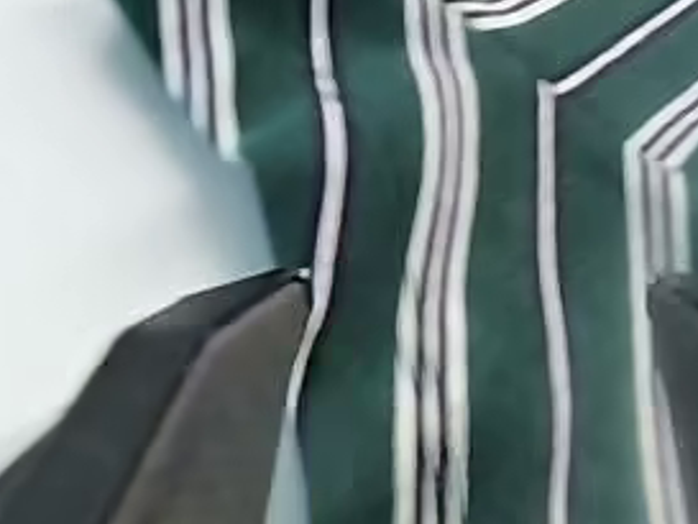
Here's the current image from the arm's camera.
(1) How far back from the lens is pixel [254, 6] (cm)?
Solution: 12.0
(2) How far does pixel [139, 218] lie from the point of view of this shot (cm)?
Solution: 11.6
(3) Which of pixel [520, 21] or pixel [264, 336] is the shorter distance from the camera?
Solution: pixel [264, 336]
